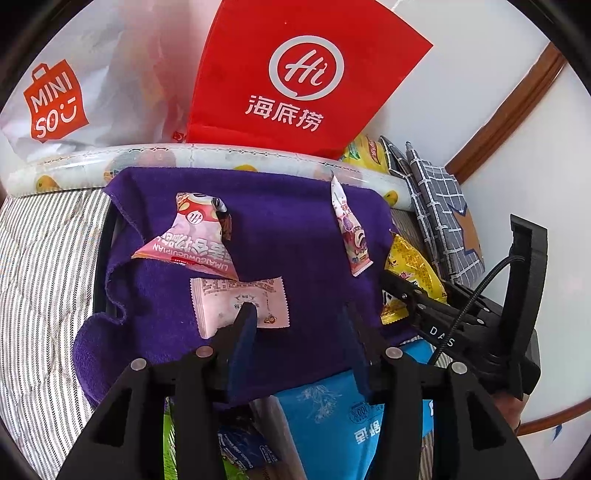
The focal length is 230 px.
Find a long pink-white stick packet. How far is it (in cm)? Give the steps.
Position in the image: (349, 229)
Edge pixels: (337, 180), (363, 271)
Size in pixels = sqrt((363 - 337)^2 + (271 - 180)^2) = 95 px
True size: about 11.1 cm
Depth = focal length * true size / size in pixels = 230 * 11.1 / 95 = 26.9 cm
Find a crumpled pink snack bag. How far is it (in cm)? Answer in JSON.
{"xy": [192, 236], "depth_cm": 14.5}
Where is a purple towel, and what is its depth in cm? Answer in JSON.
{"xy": [287, 229], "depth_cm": 24.9}
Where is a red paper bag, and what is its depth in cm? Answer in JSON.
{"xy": [295, 81], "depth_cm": 20.2}
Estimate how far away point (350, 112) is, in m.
0.250
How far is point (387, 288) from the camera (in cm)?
20.3
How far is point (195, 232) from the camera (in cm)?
14.7
